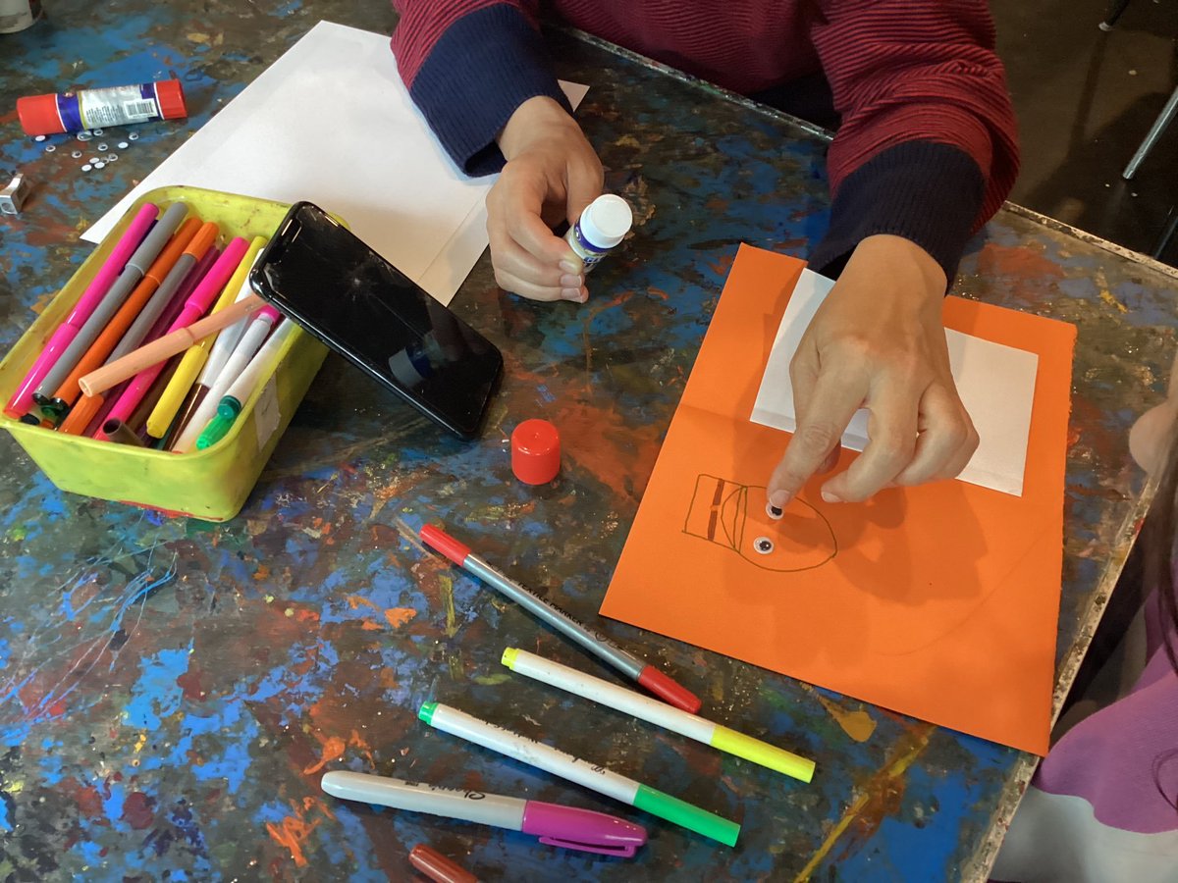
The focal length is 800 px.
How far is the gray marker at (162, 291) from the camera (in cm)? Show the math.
Edges: (205, 225), (108, 363)
True size across the line of sight ≈ 11.9 cm
Size in the image = sqrt((205 - 108)^2 + (363 - 225)^2) = 169 px
Depth = focal length * true size / size in the image = 800 * 11.9 / 169 = 56.3 cm
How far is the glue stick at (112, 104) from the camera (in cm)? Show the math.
Edges: (18, 118), (184, 97)
True size across the line of sight ≈ 15.3 cm
Size in the image = sqrt((184 - 18)^2 + (118 - 97)^2) = 167 px
Depth = focal length * true size / size in the image = 800 * 15.3 / 167 = 73.3 cm
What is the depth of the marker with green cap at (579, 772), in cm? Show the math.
Edges: (420, 707), (737, 835)
True size across the line of sight ≈ 19.1 cm
Size in the image = sqrt((737 - 420)^2 + (835 - 707)^2) = 342 px
Depth = focal length * true size / size in the image = 800 * 19.1 / 342 = 44.7 cm
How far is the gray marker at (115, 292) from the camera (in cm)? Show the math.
Edges: (182, 203), (38, 404)
True size across the line of sight ≈ 17.2 cm
Size in the image = sqrt((182 - 38)^2 + (404 - 203)^2) = 247 px
Depth = focal length * true size / size in the image = 800 * 17.2 / 247 = 55.7 cm
